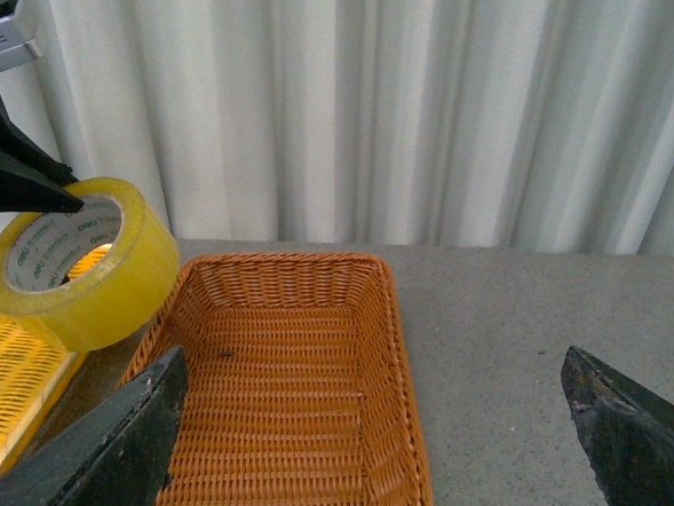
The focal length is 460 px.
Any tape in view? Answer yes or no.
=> yes
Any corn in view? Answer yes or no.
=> no
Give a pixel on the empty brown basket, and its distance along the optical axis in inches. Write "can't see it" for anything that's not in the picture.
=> (294, 277), 21.6 in
